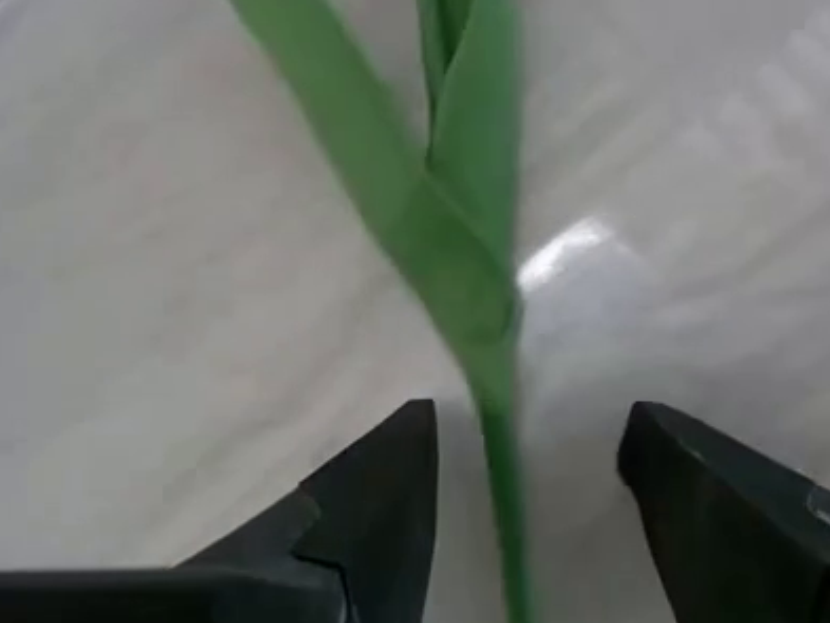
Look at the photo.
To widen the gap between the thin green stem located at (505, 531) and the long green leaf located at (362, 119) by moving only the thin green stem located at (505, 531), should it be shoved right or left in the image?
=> Right
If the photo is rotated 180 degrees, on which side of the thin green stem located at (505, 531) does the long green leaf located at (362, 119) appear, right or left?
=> Right
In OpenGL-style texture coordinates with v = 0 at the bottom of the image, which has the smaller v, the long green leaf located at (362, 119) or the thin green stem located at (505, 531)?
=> The thin green stem
